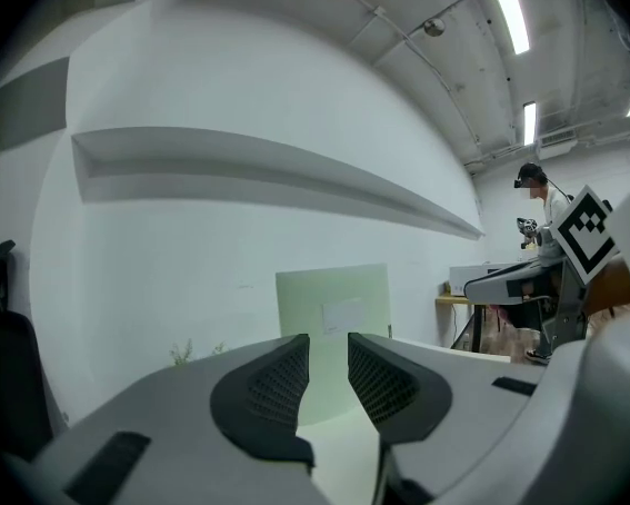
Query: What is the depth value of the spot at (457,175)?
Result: Its depth is about 1907 mm.
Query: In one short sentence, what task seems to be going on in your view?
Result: No clear task is under way, though a person wearing a headset stands off to the right, possibly operating a robot.
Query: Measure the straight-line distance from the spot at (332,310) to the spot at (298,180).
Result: I get 579 mm.
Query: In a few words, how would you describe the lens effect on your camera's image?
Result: Wide-angle, with fisheye distortion
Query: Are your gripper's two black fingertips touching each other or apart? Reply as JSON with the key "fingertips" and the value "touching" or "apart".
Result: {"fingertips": "apart"}
